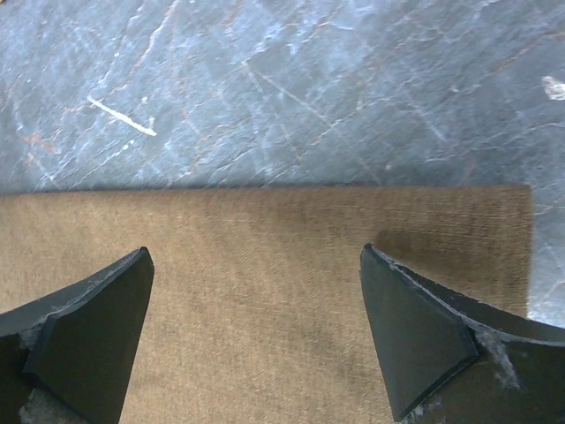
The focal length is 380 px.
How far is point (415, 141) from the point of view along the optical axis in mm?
167

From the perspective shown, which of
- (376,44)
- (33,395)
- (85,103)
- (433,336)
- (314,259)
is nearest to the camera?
(33,395)

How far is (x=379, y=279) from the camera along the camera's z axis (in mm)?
129

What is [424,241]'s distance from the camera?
163mm

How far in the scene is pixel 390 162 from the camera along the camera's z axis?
0.173 m

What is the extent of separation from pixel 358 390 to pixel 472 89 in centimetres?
14.6

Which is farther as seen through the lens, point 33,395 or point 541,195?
point 541,195

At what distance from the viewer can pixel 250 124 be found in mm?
203

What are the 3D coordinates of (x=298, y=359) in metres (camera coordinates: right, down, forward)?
(0.008, 0.079, 0.203)

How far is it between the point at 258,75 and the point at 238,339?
0.483 feet

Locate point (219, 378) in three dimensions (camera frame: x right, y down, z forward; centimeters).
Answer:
(-3.9, 10.1, 22.9)

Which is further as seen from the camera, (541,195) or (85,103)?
(85,103)

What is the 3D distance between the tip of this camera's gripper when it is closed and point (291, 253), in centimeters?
5.2

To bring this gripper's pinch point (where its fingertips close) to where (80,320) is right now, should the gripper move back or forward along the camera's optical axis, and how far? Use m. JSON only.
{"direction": "back", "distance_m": 0.062}

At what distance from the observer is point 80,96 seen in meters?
0.263

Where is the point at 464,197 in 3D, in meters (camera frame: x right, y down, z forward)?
(0.072, -0.006, 0.155)

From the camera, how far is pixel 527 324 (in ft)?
0.267

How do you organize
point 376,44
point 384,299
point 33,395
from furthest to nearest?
point 376,44 → point 384,299 → point 33,395

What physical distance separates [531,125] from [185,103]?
170 millimetres

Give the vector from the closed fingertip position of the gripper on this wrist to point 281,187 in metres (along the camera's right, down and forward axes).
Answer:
(0.010, -0.030, 0.044)

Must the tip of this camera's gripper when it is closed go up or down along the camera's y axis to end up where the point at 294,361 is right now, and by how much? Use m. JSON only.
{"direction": "down", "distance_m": 0.063}

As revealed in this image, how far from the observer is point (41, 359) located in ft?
0.232

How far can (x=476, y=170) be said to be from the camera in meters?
0.158

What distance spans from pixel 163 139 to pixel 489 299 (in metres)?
0.190

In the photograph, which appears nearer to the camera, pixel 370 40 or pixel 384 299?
pixel 384 299

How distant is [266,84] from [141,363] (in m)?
0.204

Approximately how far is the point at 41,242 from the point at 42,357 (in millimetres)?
274
